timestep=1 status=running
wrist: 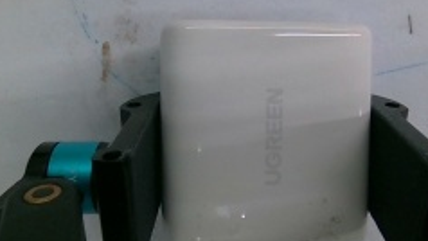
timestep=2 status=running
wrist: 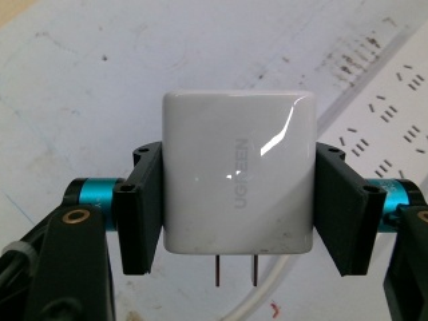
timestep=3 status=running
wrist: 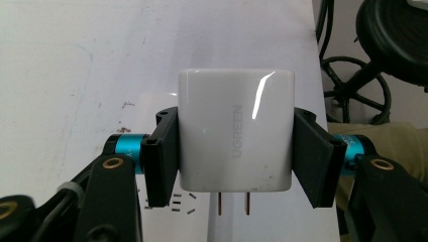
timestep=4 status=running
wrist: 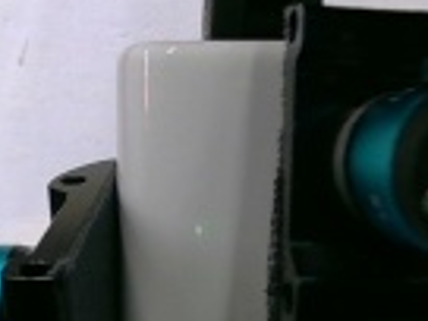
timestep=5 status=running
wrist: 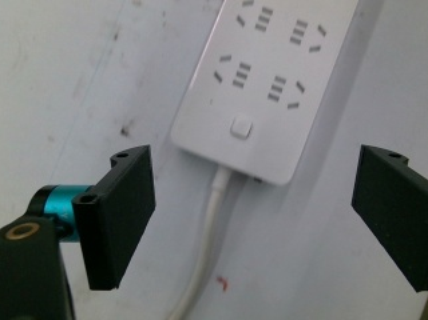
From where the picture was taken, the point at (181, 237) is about 8.7 inches away.
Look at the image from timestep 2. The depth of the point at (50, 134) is 10.0 inches.
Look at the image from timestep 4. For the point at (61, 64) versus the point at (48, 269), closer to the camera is the point at (48, 269).
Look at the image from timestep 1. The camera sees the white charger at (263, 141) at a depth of 2.9 inches.
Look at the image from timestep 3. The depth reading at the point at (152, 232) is 7.6 inches.
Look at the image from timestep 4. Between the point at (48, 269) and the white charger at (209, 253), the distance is 0.9 inches.
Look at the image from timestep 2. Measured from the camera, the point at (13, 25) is 10.8 inches away.
